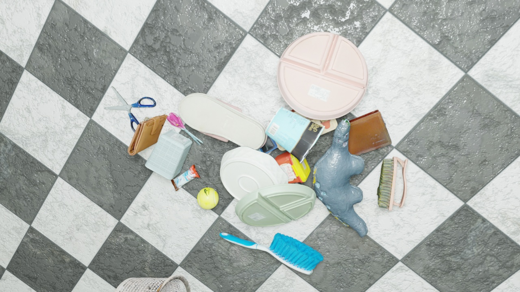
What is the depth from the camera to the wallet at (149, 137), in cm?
105.6
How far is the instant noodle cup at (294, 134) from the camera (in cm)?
92.5
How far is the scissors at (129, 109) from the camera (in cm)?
111.0
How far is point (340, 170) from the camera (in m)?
0.965
